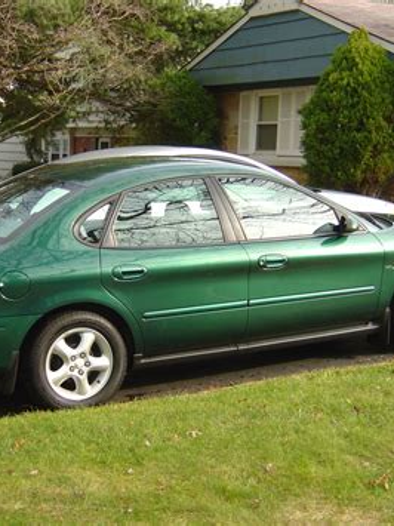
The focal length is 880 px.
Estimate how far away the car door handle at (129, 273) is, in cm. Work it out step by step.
Edges: (111, 274), (147, 272)
True size ≈ 22.1 cm
Size in pixels = √((147 - 111)² + (274 - 272)²) = 36 px
Distance = focal length · true size / size in pixels = 880 · 22.1 / 36 = 540.2 cm
